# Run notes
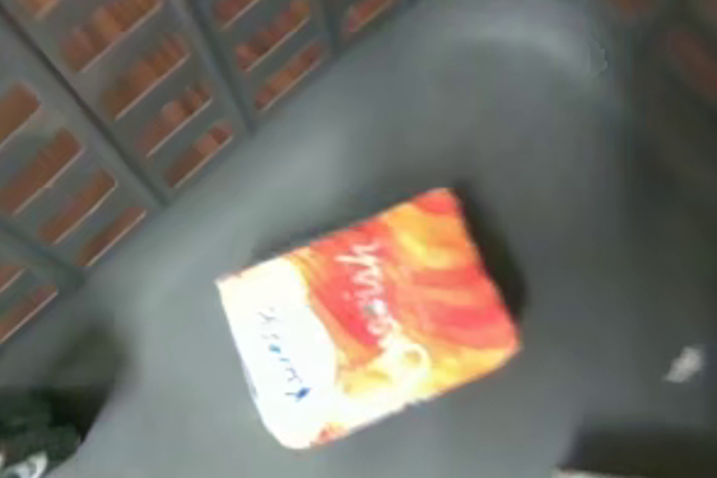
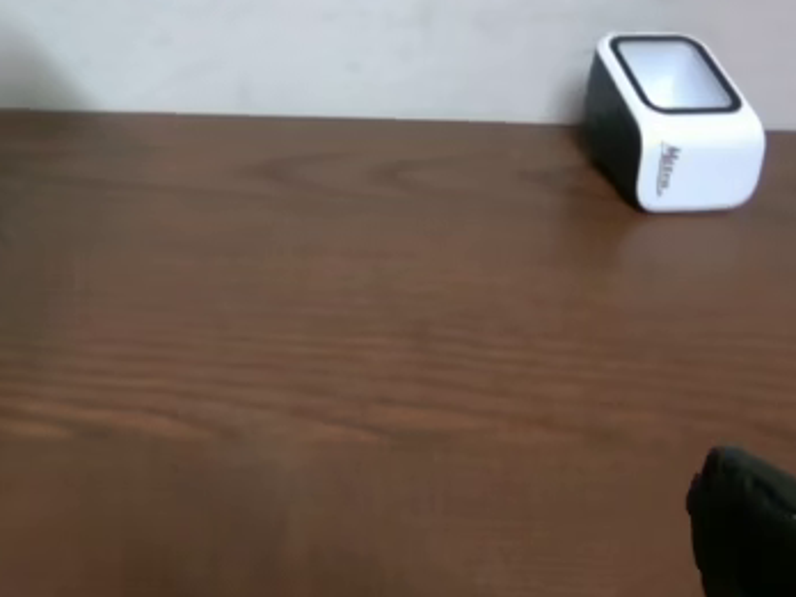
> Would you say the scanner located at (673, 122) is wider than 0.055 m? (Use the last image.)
Yes
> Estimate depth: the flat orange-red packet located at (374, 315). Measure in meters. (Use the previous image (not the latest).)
0.222 m
